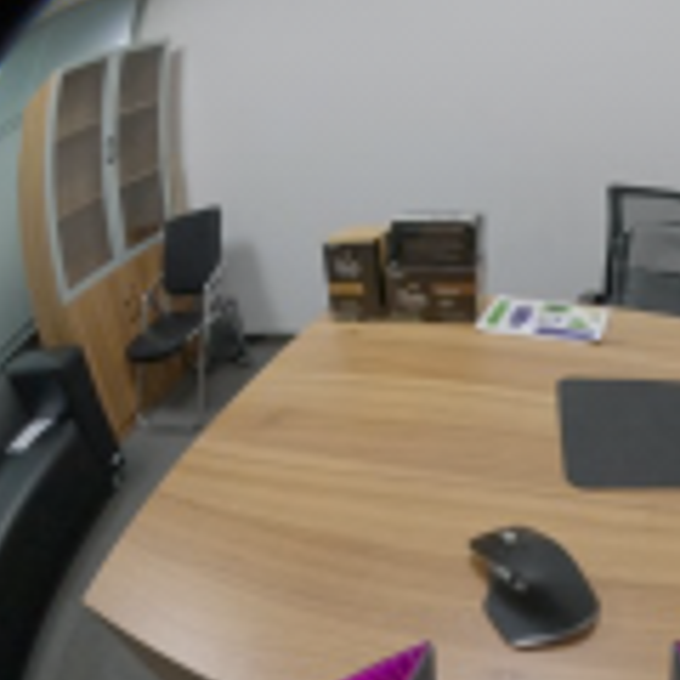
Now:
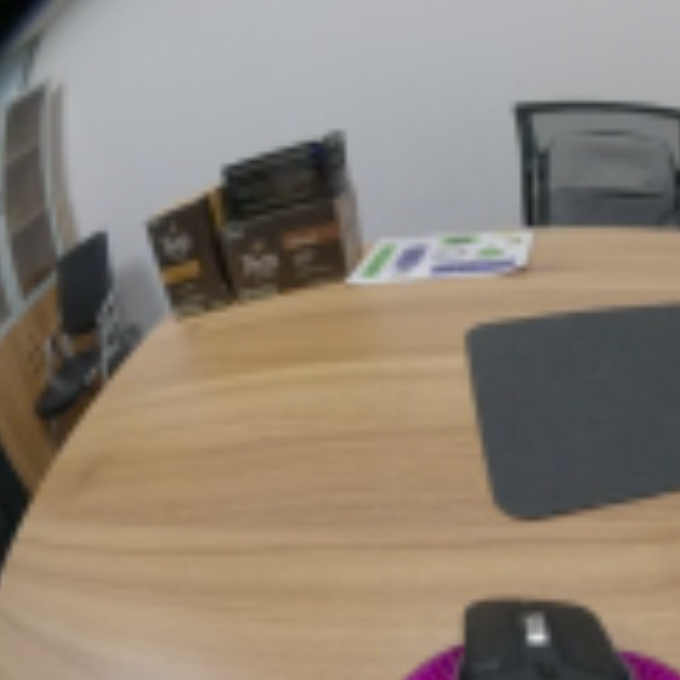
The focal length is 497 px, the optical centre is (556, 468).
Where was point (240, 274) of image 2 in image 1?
[395, 302]
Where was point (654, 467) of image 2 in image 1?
[653, 474]
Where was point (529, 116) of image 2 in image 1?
[620, 197]
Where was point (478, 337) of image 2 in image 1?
[565, 385]
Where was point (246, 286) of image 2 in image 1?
[397, 310]
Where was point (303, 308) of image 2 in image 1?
[444, 340]
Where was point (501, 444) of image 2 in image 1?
[572, 449]
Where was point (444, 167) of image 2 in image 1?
[542, 219]
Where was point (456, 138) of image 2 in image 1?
[555, 195]
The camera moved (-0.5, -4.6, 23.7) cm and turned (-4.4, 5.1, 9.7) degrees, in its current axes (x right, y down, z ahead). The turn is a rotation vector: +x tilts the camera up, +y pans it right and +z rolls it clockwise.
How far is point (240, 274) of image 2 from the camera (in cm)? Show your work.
Same point in image 1: (395, 302)
Lens distortion: too large to triangulate
Depth by eye ≈ 45.0 cm
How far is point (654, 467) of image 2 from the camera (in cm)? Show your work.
Same point in image 1: (653, 474)
Lens distortion: small
Corrected for the turn = (653, 474) rotated by (4.4, -5.1, -9.7) degrees = (605, 424)
Disparity in x = 605 - 654 = -49 px
Pixels from centre = 605 - 556 = 49 px
Depth = (focal length × move right - pixels from centre × move ahead) / disparity = (497 × (-0.5) - 49 × 23.7) / (-49) = (-248.5 - 1161.3) / (-49) = -1409.8 / (-49) = 28.8 cm
